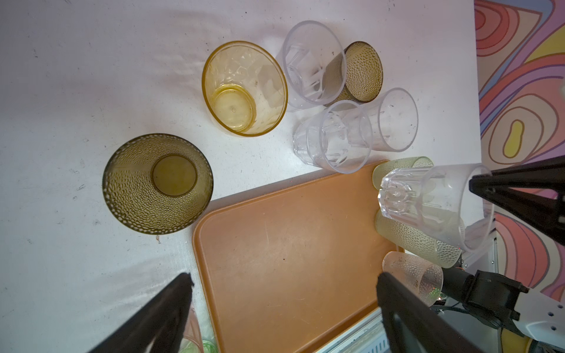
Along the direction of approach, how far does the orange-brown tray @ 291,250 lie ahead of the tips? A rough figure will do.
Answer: 0.17 meters in the pointing direction.
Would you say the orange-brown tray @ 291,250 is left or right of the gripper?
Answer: Right, as far as I can tell.
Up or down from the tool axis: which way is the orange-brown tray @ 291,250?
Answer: The gripper should go down.
